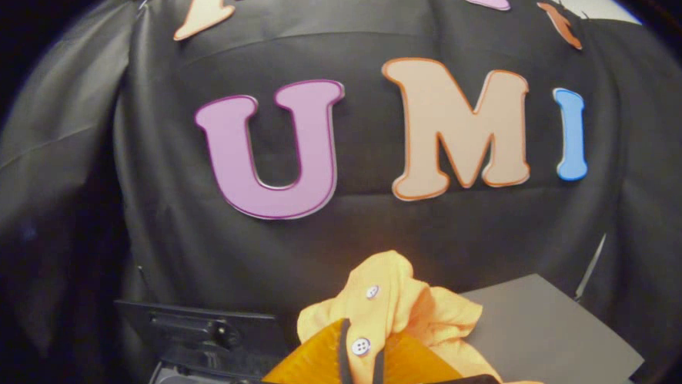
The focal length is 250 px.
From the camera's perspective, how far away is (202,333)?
0.29 meters

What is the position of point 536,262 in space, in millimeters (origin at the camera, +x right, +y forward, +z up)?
(570, 549, -221)

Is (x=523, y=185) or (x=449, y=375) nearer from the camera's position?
(x=449, y=375)

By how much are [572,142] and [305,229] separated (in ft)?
2.38

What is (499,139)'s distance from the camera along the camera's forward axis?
1.447ft

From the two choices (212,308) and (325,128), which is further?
(212,308)

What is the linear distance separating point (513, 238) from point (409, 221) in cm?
30.1

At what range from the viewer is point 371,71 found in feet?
1.35

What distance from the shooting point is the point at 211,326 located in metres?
0.29

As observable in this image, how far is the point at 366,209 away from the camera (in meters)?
0.49

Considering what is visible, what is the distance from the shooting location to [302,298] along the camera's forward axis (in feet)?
1.81

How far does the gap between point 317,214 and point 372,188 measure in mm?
126

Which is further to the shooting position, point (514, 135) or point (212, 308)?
point (212, 308)

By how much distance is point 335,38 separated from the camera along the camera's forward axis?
0.40m

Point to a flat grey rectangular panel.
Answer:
[551,348]

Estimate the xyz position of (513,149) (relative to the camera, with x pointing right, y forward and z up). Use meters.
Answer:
(0.368, 0.449, 0.117)

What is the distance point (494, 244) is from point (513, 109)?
14.54 inches

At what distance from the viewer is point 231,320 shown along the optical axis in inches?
11.82
